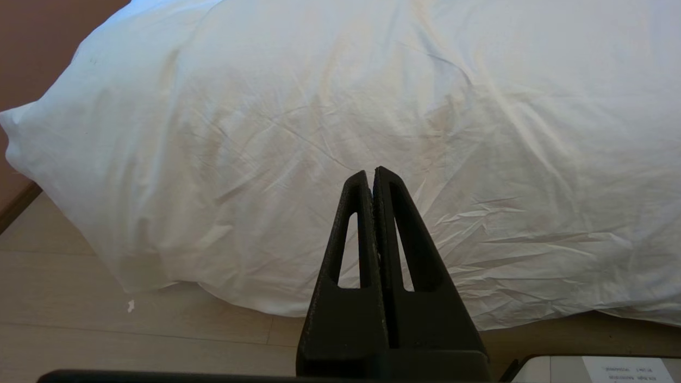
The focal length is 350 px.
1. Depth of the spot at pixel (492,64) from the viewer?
About 39.6 centimetres
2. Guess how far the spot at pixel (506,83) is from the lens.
About 38.7 centimetres
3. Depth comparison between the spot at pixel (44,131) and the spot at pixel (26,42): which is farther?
The spot at pixel (26,42)
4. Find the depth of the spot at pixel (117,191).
About 49.1 centimetres
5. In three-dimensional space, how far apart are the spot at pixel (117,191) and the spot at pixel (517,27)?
About 55.9 centimetres
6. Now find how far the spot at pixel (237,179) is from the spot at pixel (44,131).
About 29.2 centimetres
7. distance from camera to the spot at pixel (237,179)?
About 45.3 centimetres
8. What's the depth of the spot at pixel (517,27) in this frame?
About 41.8 centimetres
